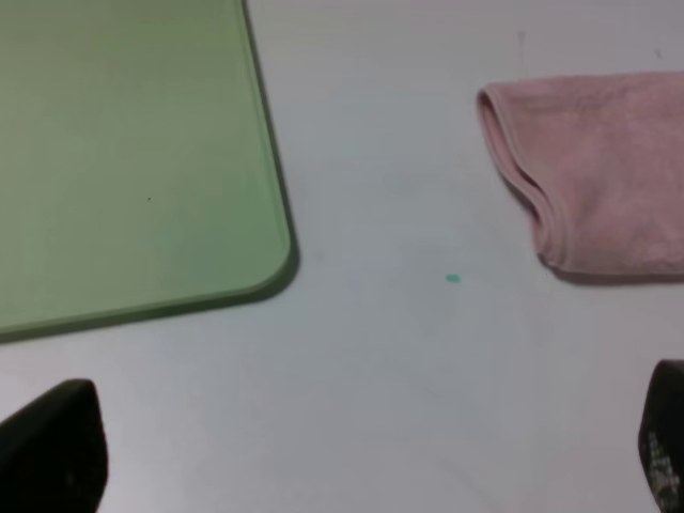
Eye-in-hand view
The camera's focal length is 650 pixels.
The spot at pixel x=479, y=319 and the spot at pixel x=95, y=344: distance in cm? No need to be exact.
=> 23 cm
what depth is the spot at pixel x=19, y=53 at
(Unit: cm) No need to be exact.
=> 49 cm
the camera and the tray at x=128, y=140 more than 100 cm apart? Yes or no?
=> no
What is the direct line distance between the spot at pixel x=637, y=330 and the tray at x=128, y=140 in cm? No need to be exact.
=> 36 cm
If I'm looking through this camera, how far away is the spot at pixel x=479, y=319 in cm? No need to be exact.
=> 40 cm
